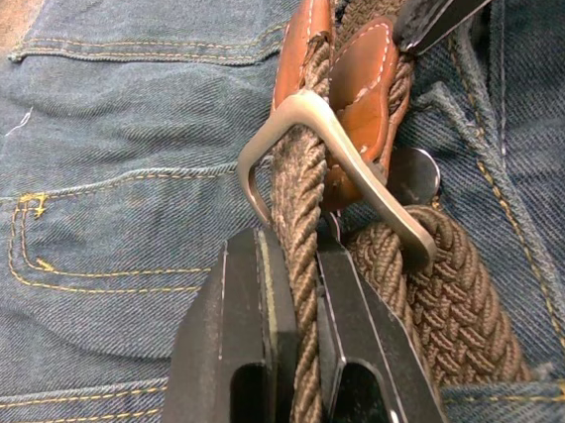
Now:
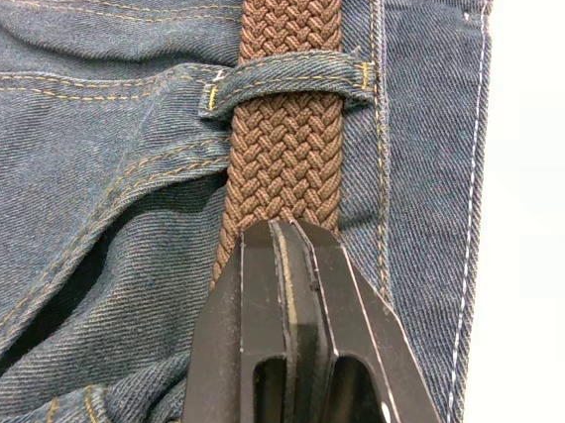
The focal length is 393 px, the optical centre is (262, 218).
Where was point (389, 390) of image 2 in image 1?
on the gripper
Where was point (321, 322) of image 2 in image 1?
on the gripper
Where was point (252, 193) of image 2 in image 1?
moved
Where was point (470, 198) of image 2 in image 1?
out of view
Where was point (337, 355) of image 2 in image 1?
on the gripper
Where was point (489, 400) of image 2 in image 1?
out of view
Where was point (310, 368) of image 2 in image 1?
on the gripper
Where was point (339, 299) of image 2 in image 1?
on the gripper
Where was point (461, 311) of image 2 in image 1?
out of view
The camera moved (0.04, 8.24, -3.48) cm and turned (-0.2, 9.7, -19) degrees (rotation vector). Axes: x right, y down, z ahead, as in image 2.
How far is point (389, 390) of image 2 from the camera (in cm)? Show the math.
Match in image 1: it moves with the camera, so can't triangulate
Depth ~ 5.2 cm
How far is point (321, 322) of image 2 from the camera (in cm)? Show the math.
Match in image 1: it moves with the camera, so can't triangulate
Depth ~ 6.1 cm
